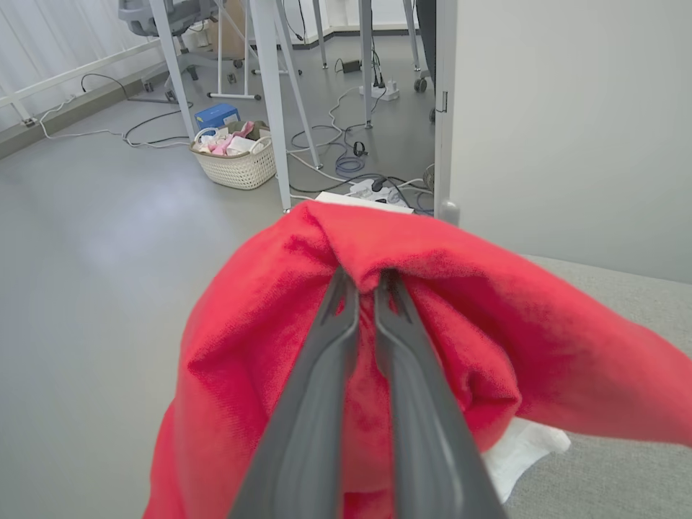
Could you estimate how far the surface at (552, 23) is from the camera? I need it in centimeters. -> Roughly 41.5 cm from the viewpoint.
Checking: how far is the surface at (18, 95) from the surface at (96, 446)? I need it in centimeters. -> Just about 226.8 cm.
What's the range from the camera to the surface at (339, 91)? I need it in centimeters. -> I'd say 197.3 cm.
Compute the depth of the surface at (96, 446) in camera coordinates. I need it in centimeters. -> 70.0 cm or so.
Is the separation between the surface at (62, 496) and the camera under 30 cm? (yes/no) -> No.
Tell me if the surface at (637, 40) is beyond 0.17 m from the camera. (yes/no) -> Yes.
